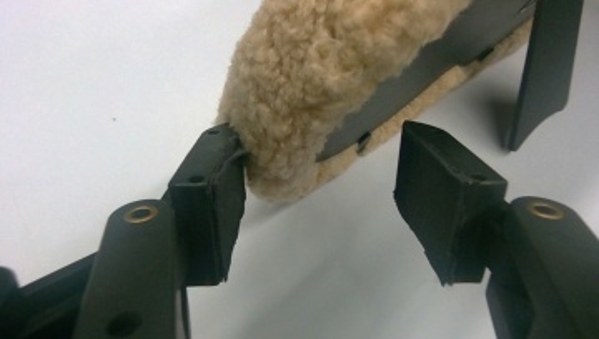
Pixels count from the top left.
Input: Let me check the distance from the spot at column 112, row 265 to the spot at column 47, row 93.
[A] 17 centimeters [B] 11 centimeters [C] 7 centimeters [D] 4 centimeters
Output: A
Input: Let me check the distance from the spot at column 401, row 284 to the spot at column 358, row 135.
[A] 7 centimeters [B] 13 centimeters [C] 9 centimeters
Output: A
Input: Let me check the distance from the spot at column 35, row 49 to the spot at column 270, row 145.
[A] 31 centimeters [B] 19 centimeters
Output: B
